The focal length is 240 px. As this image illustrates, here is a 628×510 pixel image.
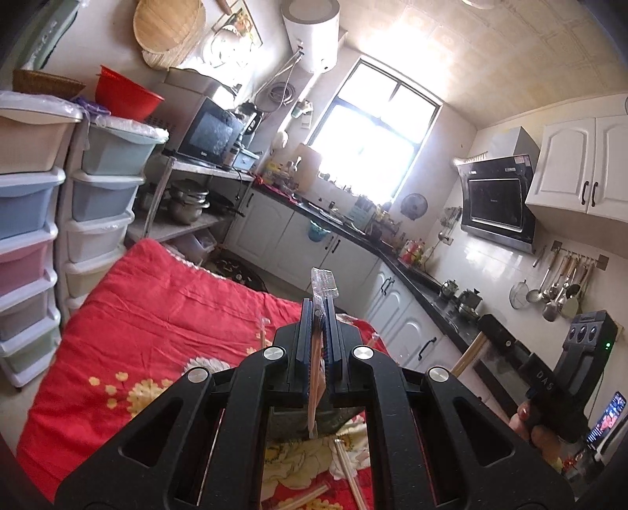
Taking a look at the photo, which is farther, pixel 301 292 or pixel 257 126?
pixel 301 292

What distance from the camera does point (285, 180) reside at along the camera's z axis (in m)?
2.25

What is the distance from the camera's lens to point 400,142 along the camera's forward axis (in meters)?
2.42

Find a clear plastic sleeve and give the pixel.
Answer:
(317, 376)

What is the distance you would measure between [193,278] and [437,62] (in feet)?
8.70

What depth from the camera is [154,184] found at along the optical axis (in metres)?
1.07

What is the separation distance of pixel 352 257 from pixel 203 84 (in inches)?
65.72

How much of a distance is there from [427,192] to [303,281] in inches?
64.65

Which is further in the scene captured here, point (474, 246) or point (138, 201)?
point (474, 246)

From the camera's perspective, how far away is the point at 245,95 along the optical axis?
1.59m

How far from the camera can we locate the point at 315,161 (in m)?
2.35

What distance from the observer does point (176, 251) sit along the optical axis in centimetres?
116.0

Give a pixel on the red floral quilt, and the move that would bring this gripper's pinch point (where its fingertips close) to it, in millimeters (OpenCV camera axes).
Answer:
(156, 314), offset (-300, 87, 251)

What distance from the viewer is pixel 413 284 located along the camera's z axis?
49.99 inches

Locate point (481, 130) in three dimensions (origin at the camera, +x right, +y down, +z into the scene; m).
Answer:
(2.030, -1.454, 2.142)

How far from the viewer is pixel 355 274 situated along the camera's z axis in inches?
81.06

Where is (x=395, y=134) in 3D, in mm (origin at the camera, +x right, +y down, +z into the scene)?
(925, -1309, 2401)

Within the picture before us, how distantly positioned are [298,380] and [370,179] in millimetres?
2639

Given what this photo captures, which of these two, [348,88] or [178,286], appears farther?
[348,88]
